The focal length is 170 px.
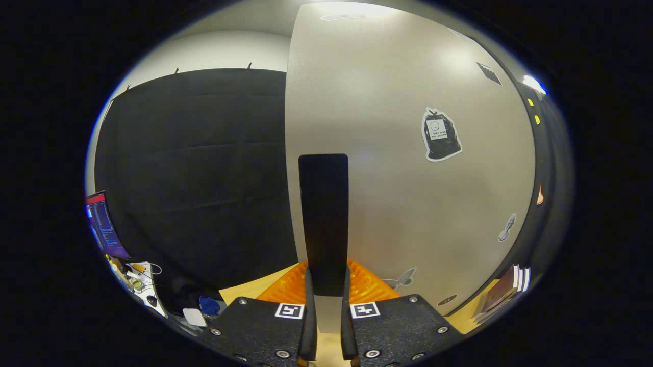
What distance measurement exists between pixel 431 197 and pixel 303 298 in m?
0.129

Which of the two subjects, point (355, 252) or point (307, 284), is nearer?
point (307, 284)

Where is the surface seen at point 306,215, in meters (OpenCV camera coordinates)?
(-0.017, 0.020, 0.111)

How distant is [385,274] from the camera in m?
0.141

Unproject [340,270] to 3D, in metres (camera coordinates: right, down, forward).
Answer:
(0.007, 0.072, 0.117)

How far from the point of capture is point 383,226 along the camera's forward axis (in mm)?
135

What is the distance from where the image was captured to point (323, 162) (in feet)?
0.343

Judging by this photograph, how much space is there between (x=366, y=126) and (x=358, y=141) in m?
0.016

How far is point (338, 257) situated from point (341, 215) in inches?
1.51

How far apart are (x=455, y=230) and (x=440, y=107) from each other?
128mm

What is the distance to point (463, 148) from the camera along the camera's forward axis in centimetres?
10.7

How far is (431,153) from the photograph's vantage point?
11.8 cm

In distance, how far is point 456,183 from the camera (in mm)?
114

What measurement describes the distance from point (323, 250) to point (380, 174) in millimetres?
81

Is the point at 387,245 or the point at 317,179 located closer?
the point at 317,179

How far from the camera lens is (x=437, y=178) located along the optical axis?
119 mm

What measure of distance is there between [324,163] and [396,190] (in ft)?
0.214

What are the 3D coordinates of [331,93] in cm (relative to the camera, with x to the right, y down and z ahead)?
(0.0, -10.0, 12.6)

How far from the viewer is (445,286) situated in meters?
0.128

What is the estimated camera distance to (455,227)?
0.119m
